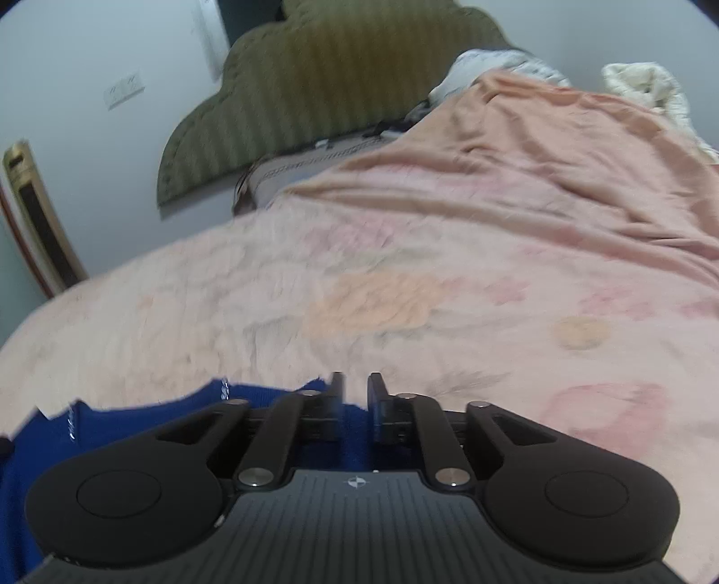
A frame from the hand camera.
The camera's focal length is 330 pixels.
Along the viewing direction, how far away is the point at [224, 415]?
approximately 8.0 centimetres

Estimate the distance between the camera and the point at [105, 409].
approximately 22.6 centimetres

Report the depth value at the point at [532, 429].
approximately 7.2 centimetres

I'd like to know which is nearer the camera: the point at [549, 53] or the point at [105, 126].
the point at [105, 126]

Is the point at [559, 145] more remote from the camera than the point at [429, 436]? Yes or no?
yes

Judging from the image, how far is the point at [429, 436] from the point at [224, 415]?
approximately 5.2 centimetres

